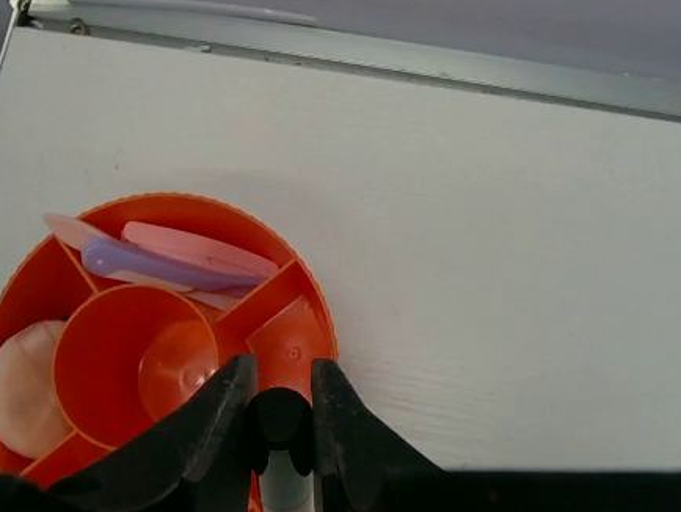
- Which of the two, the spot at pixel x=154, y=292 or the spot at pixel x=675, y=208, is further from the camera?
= spot at pixel x=675, y=208
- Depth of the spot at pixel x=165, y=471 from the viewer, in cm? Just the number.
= 7.7
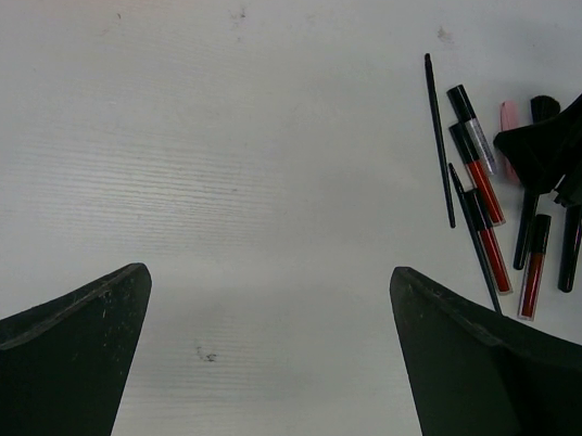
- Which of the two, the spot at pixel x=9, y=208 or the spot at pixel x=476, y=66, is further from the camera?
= spot at pixel x=476, y=66
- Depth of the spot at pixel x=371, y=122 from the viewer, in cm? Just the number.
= 37.2
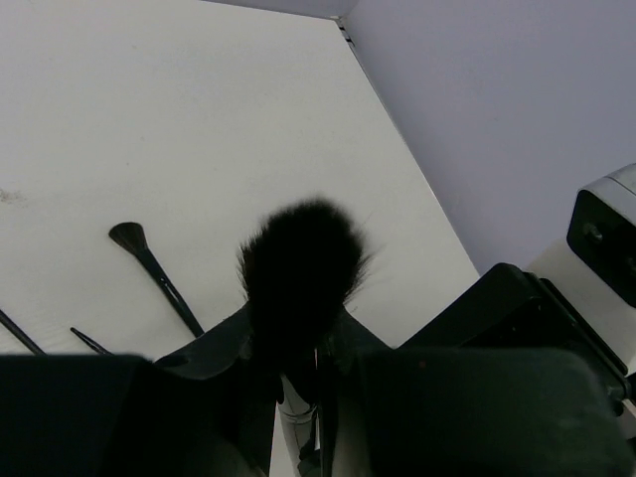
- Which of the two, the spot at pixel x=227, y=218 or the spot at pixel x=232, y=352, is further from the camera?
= spot at pixel x=227, y=218
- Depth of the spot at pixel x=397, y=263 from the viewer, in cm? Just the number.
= 58.4
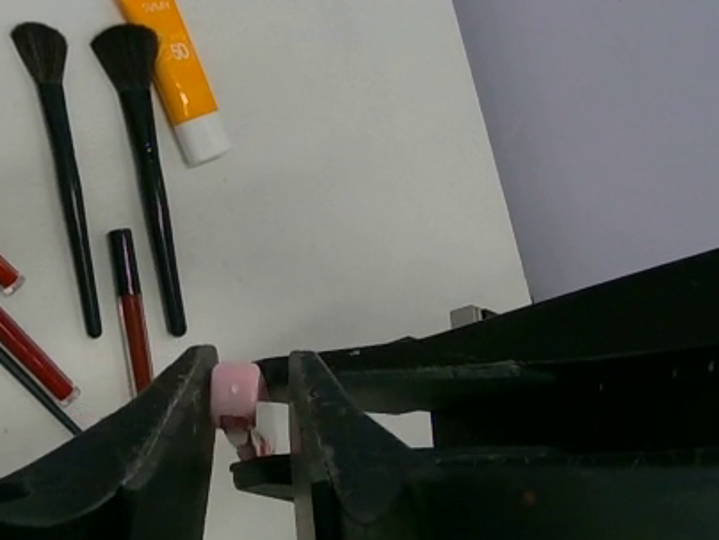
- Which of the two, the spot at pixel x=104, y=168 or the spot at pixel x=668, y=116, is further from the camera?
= spot at pixel x=668, y=116
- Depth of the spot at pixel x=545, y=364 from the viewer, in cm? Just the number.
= 15.7
